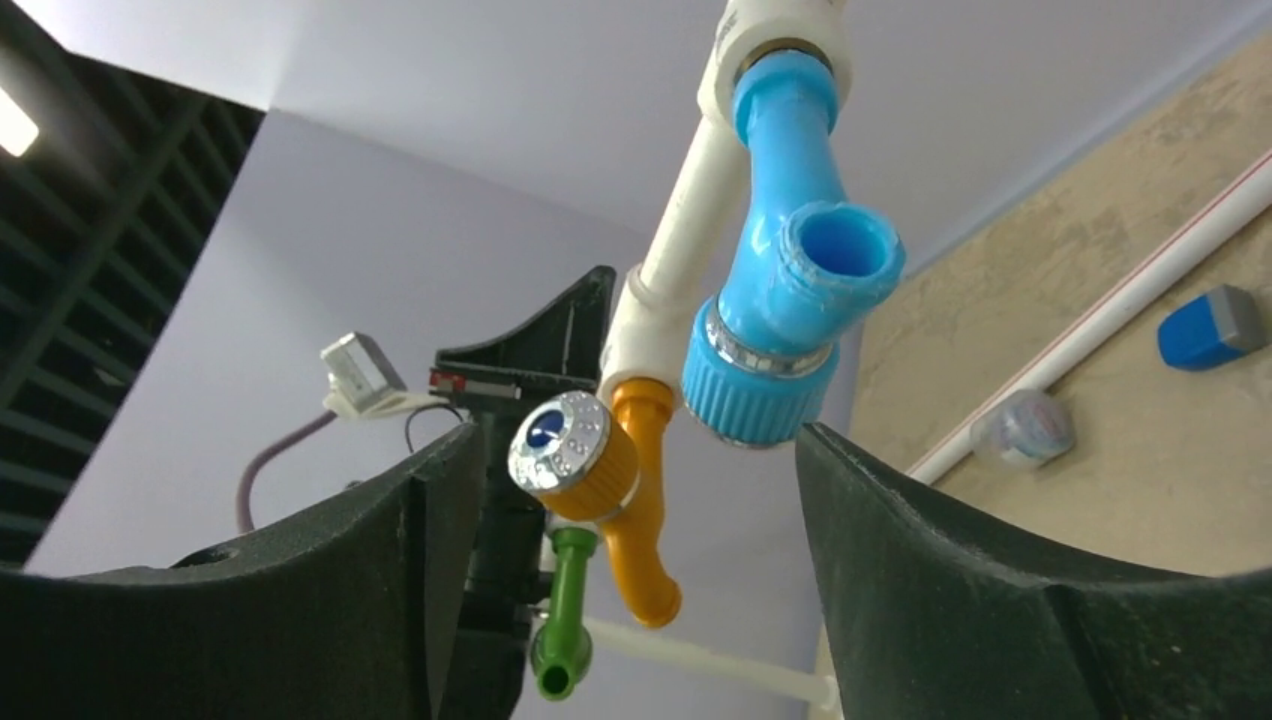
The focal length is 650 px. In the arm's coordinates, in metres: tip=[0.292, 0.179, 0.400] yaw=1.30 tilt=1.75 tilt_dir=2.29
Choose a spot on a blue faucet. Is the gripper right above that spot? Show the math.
Blue faucet: at (749, 405)
Where the gripper would land: right of the picture
Error right in the picture: about 0.013 m, ignoring height (the point only appears left of the landing spot because of the viewpoint)
Error up in the picture: about 0.011 m
Picture right, in the arm's axes = (cos(yaw), sin(yaw)) = (cos(1.30), sin(1.30)) = (0.267, 0.964)
Picture up, in the arm's axes = (-sin(yaw), cos(yaw)) = (-0.964, 0.267)
Move = error right * picture right + error up * picture up = 0.013 * (0.267, 0.964) + 0.011 * (-0.964, 0.267) = (-0.007, 0.015) m
Target = tip + move = (0.292, 0.179) + (-0.007, 0.015) = (0.285, 0.194) m
Distance to move = sqrt((-0.007)^2 + 0.015^2) = 0.017 m
Lined up (within 0.02 m)? 0.017 < 0.02, so yes
